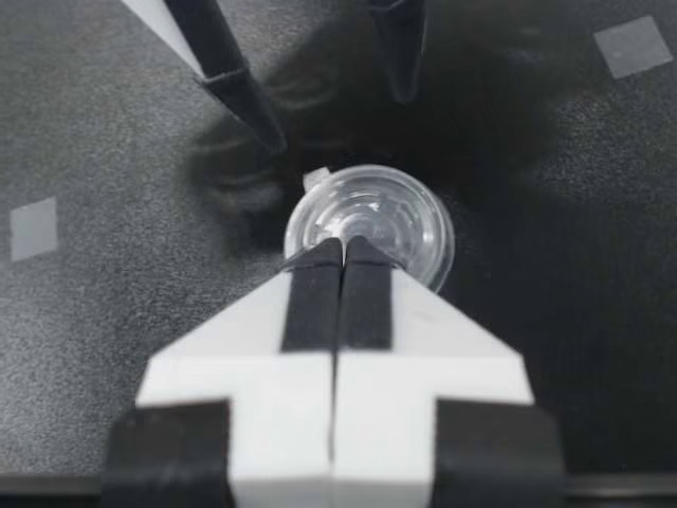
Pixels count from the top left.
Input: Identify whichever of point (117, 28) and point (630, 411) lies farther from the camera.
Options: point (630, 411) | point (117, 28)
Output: point (117, 28)
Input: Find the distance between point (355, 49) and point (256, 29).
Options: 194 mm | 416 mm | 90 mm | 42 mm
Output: 42 mm
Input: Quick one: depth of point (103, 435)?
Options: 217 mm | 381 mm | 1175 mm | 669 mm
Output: 217 mm
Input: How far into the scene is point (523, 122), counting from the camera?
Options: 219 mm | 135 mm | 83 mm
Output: 219 mm
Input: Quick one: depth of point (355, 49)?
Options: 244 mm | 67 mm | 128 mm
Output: 244 mm
